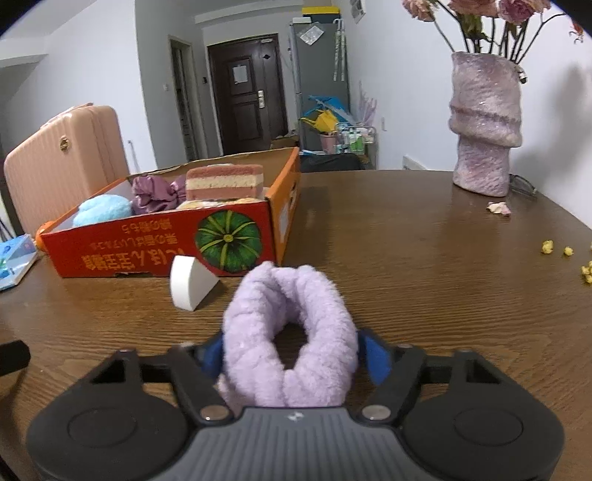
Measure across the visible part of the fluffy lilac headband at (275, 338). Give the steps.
Real size ≈ 5.8 cm
Edge pixels: (223, 334), (357, 345)
Size in the image = sqrt((357 - 223)^2 + (345 - 334)^2) = 134 px
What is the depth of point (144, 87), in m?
1.947
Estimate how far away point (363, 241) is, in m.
0.274
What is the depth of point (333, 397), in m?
0.089
